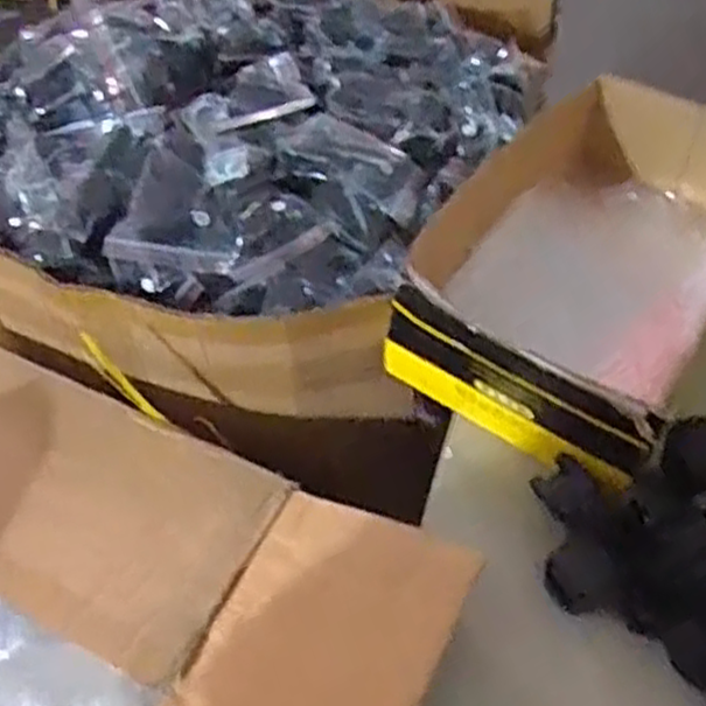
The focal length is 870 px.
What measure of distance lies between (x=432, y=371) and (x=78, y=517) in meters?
0.279

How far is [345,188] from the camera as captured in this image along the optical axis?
697mm

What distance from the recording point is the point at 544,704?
0.505 metres

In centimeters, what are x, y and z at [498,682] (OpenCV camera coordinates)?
(8.5, 19.2, 51.1)

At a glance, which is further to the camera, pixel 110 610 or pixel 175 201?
pixel 175 201

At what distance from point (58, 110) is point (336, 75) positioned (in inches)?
9.75

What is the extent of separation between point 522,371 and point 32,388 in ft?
1.317

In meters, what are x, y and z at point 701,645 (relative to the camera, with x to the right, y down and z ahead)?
(0.201, 0.169, 0.500)

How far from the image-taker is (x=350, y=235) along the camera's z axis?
699 millimetres

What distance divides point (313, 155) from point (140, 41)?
25.4 centimetres

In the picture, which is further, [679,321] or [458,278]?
[458,278]

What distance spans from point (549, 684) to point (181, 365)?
1.234 ft

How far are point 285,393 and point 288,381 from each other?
1.6cm

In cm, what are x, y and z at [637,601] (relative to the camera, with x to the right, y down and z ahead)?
(17.2, 15.0, 52.5)

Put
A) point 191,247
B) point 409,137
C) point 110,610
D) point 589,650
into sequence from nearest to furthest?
point 589,650
point 110,610
point 191,247
point 409,137

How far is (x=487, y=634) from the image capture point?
1.699ft

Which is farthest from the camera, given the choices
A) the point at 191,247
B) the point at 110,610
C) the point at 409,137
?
the point at 409,137

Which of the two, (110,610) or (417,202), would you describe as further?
(417,202)

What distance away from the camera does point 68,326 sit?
732mm

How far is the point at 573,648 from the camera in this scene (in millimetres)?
516

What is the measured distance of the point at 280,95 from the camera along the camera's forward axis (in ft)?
2.511

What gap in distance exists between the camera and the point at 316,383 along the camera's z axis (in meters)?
0.713

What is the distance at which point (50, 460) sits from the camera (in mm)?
668
